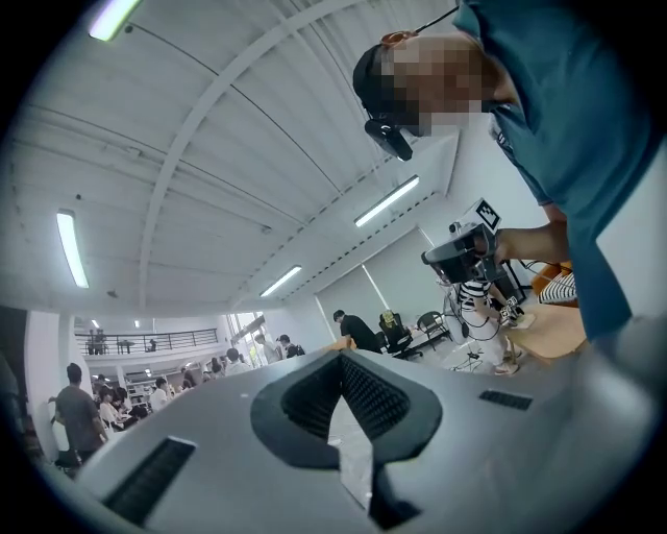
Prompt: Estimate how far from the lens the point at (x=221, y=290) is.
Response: 2.76 metres

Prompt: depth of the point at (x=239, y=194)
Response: 1.37 metres

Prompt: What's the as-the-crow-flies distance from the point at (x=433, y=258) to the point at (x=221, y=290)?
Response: 3.54 metres

